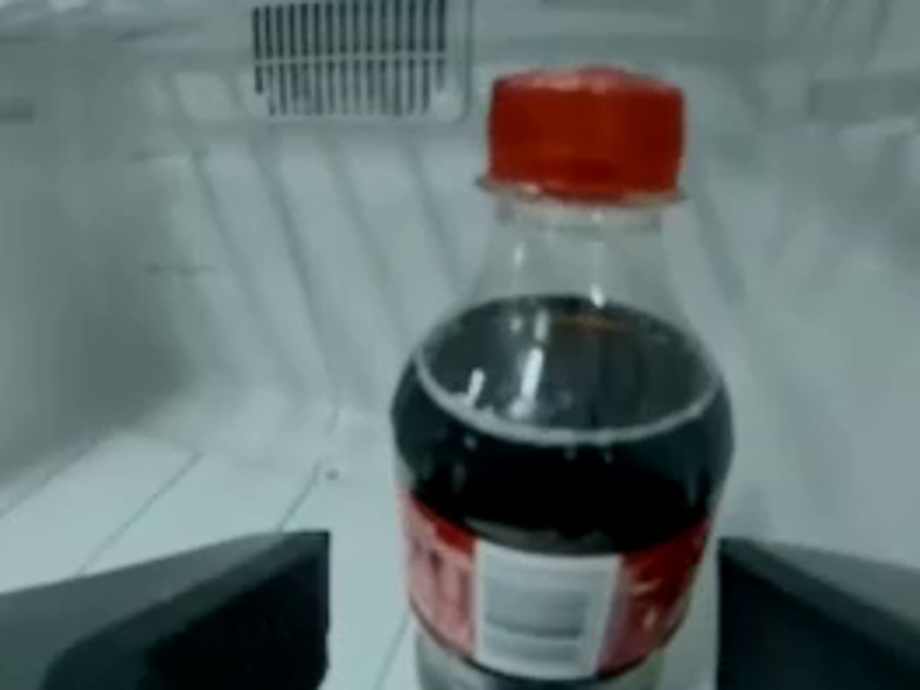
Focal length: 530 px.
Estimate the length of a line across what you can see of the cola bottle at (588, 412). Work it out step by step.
Actual size ≈ 5.2 cm
Opposite edges: (393, 430), (728, 400)
Apparent size = √((728 - 393)² + (430 - 400)²) = 336 px
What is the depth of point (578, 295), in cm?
7.3
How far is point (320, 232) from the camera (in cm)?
22.3
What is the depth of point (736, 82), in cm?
17.3
